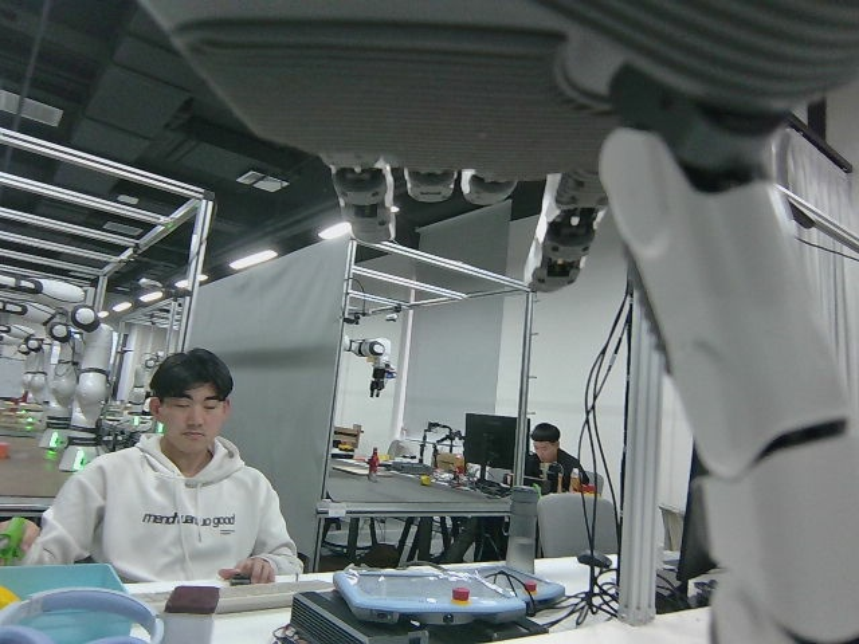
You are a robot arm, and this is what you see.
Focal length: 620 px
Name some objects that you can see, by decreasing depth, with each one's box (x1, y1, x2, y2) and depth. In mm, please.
white keyboard: [134, 580, 334, 613], 1156 mm
light blue plastic basket: [0, 564, 132, 644], 748 mm

